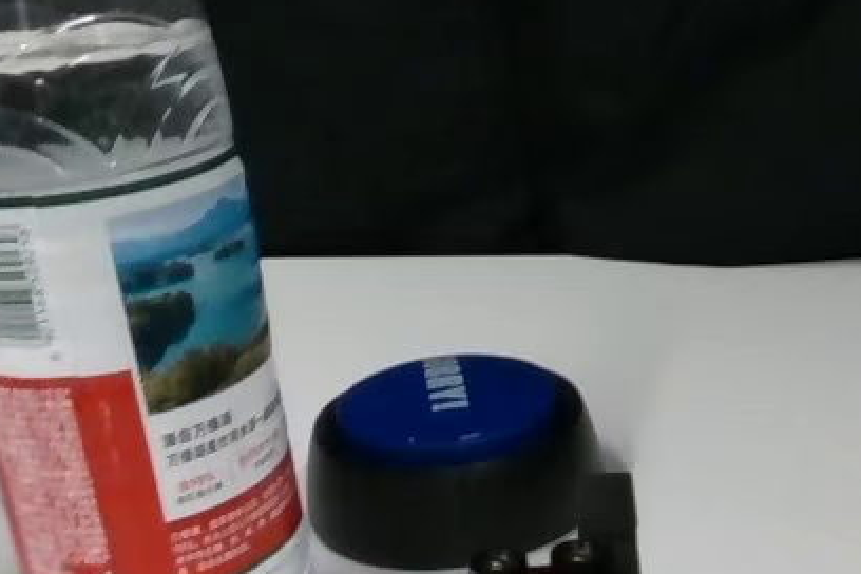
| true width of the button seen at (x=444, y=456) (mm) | 81 |
